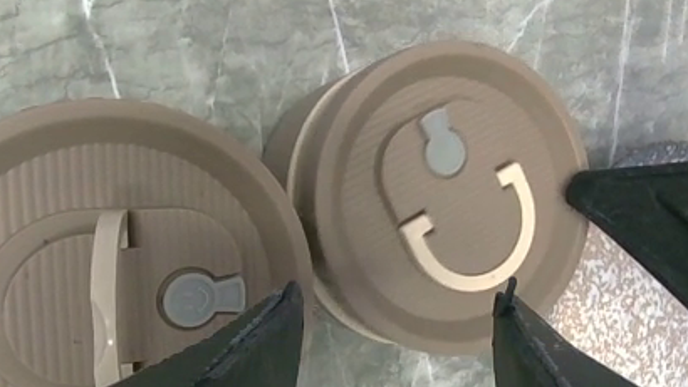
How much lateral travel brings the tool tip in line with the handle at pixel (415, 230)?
Maybe 0.3 centimeters to the right.
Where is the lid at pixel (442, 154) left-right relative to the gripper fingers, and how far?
It's 1.2 centimeters to the right.
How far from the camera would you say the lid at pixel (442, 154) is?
I'd say 23.5 centimeters.
